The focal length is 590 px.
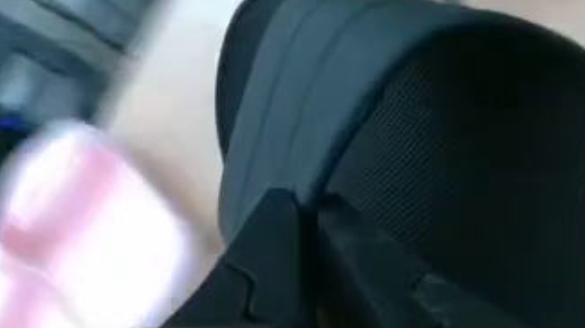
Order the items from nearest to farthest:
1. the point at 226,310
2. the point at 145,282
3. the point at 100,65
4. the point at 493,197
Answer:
the point at 226,310, the point at 493,197, the point at 145,282, the point at 100,65

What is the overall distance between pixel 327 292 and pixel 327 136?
0.101 ft

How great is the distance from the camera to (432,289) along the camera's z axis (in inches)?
2.80

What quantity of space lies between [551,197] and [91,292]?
0.885ft

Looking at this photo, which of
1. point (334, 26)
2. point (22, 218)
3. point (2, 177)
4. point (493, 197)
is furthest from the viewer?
point (2, 177)

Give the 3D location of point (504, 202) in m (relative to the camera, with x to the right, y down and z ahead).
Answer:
(0.054, 0.010, 0.153)

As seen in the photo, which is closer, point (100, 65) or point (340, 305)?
point (340, 305)

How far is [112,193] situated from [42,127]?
2536mm

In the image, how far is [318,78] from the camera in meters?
0.123

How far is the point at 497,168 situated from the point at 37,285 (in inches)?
12.52

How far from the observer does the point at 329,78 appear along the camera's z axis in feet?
0.389

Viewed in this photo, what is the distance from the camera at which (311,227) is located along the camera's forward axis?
9.5cm

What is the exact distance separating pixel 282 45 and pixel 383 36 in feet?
0.131

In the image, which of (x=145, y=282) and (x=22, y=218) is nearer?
(x=145, y=282)

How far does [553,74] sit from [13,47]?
2.728 m

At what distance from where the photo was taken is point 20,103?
8.818 feet

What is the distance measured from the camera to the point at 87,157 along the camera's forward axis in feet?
1.214

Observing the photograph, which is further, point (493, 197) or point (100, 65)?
point (100, 65)

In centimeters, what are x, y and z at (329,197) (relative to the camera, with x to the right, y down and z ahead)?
(0.6, 0.6, 10.4)

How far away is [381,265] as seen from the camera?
3.04 inches

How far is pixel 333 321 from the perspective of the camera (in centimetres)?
8.9

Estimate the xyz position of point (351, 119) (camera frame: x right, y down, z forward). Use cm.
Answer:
(1.0, -0.8, 10.4)

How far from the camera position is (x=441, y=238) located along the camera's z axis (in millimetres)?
150
